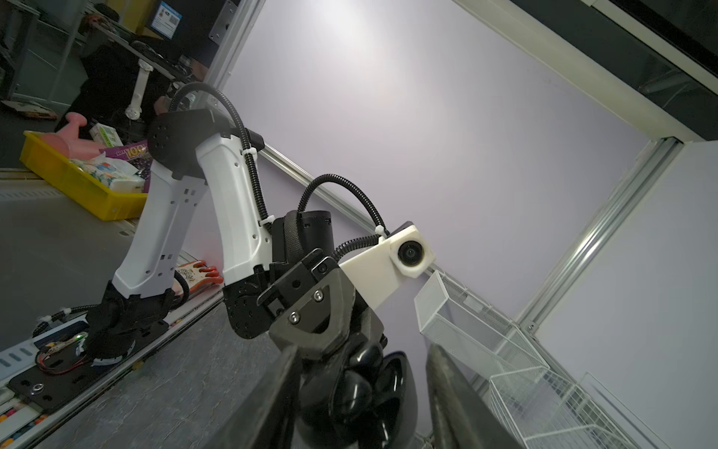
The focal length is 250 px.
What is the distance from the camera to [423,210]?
67.2 cm

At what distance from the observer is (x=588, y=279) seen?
624mm

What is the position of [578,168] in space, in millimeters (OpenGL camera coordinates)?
(556, 117, -642)

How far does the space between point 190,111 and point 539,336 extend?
2.805 feet

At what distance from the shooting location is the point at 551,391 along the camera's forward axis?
536mm

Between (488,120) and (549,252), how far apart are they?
1.200 feet

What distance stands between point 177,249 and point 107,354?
20.8 cm

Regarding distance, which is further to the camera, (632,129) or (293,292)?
(632,129)

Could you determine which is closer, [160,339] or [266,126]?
[160,339]

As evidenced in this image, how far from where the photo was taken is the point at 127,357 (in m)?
0.438

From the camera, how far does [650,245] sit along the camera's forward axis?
54.4cm

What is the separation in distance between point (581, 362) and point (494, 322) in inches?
7.28

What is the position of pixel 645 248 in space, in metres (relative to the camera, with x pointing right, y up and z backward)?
(0.625, -0.062, -0.551)

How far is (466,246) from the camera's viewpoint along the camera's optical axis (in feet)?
2.230

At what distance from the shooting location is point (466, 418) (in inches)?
2.53

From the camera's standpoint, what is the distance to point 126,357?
437 millimetres

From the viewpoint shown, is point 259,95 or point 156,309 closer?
point 156,309
